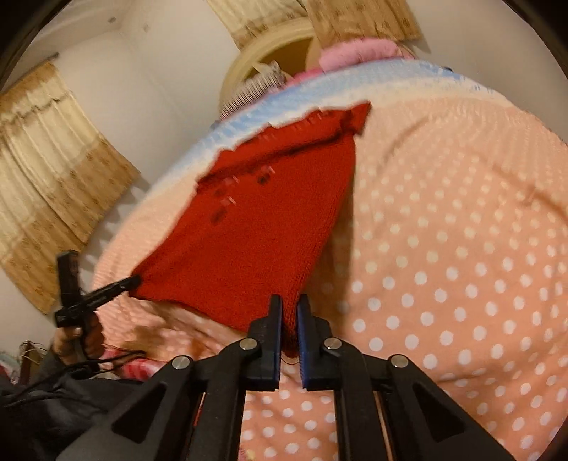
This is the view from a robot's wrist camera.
- How far from the camera would you say the surface at [242, 206] is? Answer in centimeters.
- ~30.3 cm.
- Depth reading at the surface at [217, 382]? Answer in centimeters.
- ~5.7 cm.
- What's the 3D distance the surface at [217, 382] to the surface at [243, 111]? Answer in centimeters.
- ~156.2 cm.
- How much distance separates the camera from the surface at [180, 294]? Answer in centimeters.
- ~21.4 cm.
- Ranking the surface at [432, 104] and the surface at [263, 377] by distance from the camera, which comes out farther?
- The surface at [432, 104].
- I'd like the distance from the camera to the surface at [243, 111]. Answer in centimeters.
- ~126.2 cm.
- What's the distance to the surface at [142, 118] from the camera position? Answer in centimeters.
- ~170.6 cm.
